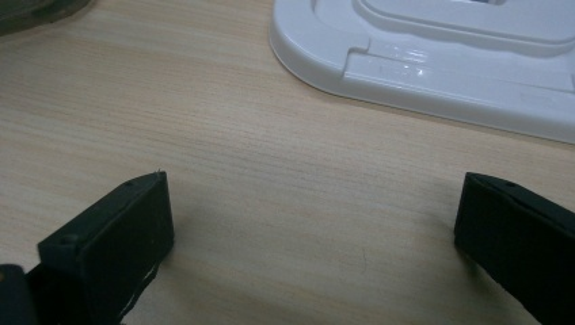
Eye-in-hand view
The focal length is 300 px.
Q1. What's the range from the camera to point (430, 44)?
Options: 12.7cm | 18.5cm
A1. 12.7cm

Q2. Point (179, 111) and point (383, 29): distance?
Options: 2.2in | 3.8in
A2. 3.8in

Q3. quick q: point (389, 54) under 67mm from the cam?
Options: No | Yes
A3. No

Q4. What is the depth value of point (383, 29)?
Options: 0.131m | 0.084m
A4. 0.131m

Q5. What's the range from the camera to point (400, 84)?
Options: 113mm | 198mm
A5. 113mm

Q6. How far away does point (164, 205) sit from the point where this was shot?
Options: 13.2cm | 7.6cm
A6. 7.6cm

